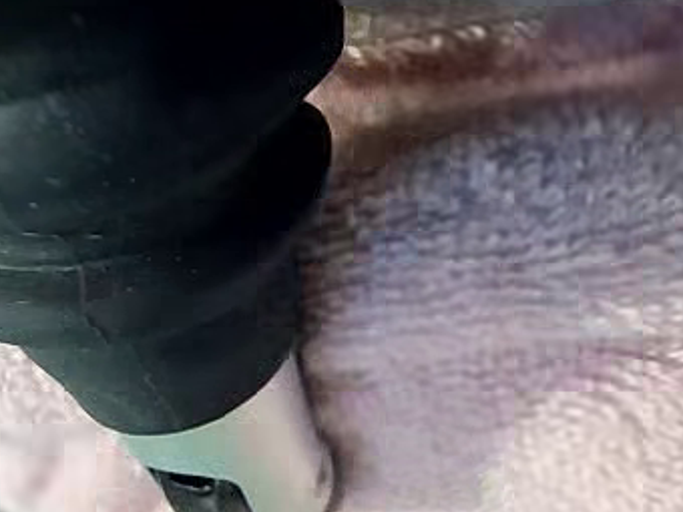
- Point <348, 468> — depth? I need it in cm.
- 10.3 centimetres
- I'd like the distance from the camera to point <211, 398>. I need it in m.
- 0.070 metres
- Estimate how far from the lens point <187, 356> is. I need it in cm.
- 6.5 centimetres
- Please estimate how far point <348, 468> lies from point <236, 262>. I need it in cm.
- 5.6 centimetres
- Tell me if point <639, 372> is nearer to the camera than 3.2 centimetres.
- no
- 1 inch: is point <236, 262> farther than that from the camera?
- yes
